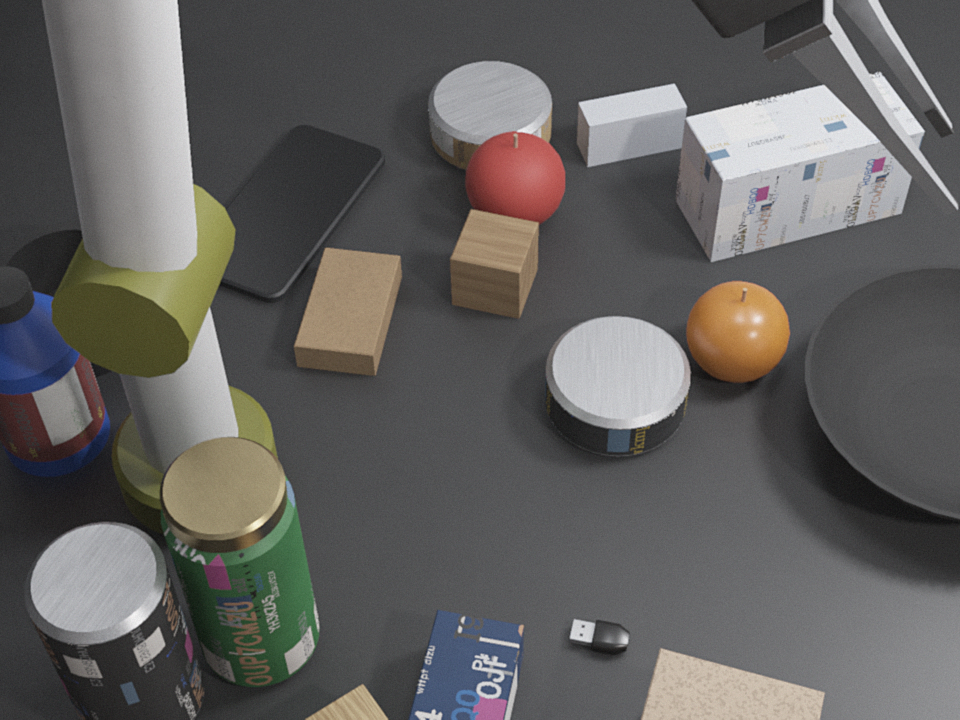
* **the phone near (295, 208) camera distance:** 102.5 cm.
* **the spot at (876, 458)/the can near (114, 625) farther from lens:** The spot at (876, 458).
* **the block near (631, 125) to the phone near (295, 208) dist:** 23.4 cm.
* **line length the can near (114, 625) to the spot at (876, 458):** 44.4 cm.
* **the plug near (600, 636) distance from viewpoint:** 81.7 cm.
